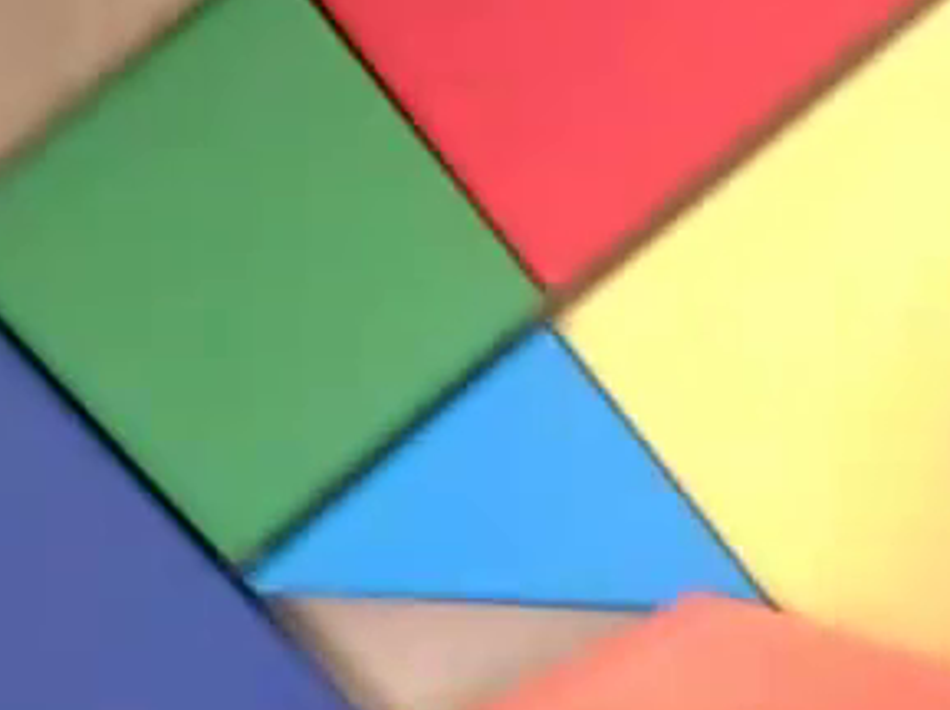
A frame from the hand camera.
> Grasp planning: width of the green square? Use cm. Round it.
3 centimetres.
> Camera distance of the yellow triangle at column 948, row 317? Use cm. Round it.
14 centimetres.
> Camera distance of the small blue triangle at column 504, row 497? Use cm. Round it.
13 centimetres.
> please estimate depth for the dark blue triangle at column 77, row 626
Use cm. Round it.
13 centimetres.
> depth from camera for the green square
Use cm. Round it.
12 centimetres.
